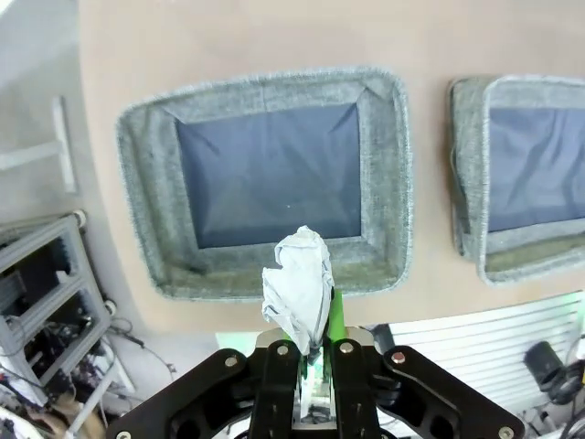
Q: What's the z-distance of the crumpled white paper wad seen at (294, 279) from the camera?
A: 0.131 m
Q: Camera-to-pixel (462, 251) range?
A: 0.378 m
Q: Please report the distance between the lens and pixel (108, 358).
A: 1.645 m
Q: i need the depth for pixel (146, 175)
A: 0.358 m
